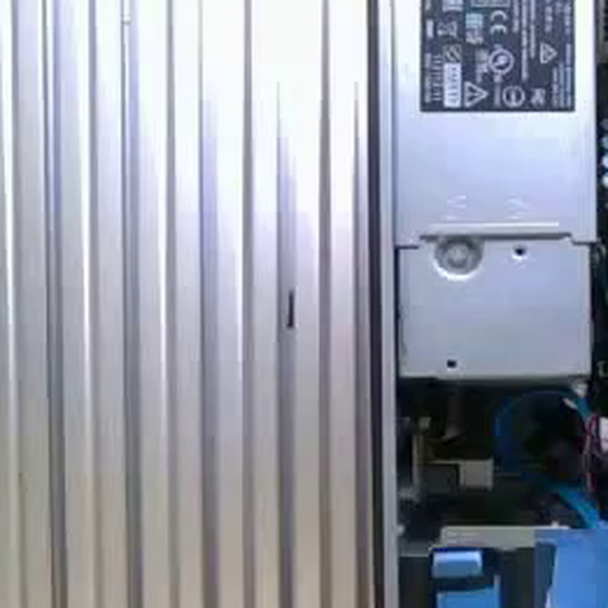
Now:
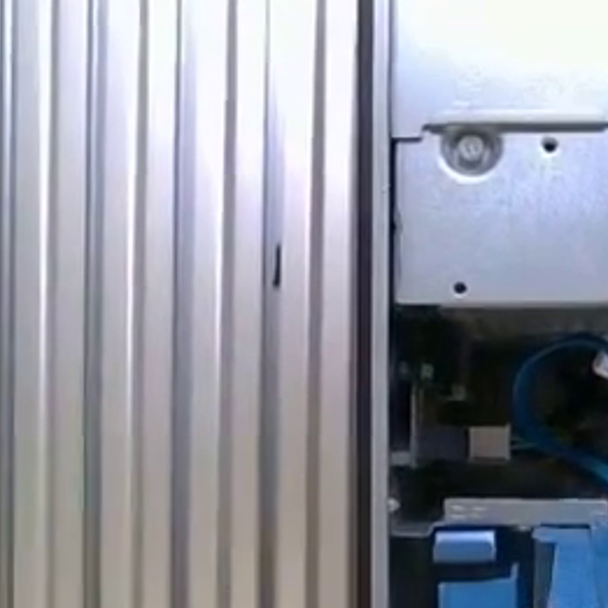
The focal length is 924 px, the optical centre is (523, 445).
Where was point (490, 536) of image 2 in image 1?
[477, 556]
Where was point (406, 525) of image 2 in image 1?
[410, 546]
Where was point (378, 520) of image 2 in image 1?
[390, 547]
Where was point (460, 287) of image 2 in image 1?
[451, 363]
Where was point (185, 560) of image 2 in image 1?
[215, 566]
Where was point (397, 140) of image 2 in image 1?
[399, 247]
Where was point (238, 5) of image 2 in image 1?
[252, 83]
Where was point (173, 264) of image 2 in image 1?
[200, 310]
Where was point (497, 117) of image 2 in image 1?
[478, 230]
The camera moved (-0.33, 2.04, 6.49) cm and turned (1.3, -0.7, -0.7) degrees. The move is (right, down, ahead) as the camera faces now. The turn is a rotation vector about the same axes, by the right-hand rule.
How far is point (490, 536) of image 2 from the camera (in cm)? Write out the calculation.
In image 1: (477, 556)
Lens distortion: small
With the camera's turn undone = (477, 556) rotated by (-1.3, 0.7, 0.7) degrees = (487, 577)
Shift in y = 577 - 536 = 41 px
Pixels from centre = 577 - 445 = 132 px
Depth = (focal length * move down - pixels from centre * move ahead) / shift = (924 * 2.04 - 132 * 6.49) / 41 = (1884.96 - 856.68) / 41 = 1028.28 / 41 = 25.1 cm
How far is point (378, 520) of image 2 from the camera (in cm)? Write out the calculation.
In image 1: (390, 547)
Lens distortion: small
With the camera's turn undone = (390, 547) rotated by (-1.3, 0.7, 0.7) degrees = (400, 567)
Shift in y = 567 - 520 = 47 px
Pixels from centre = 567 - 445 = 122 px
Depth = (focal length * move down - pixels from centre * move ahead) / shift = (924 * 2.04 - 122 * 6.49) / 47 = (1884.96 - 791.78) / 47 = 1093.18 / 47 = 23.3 cm
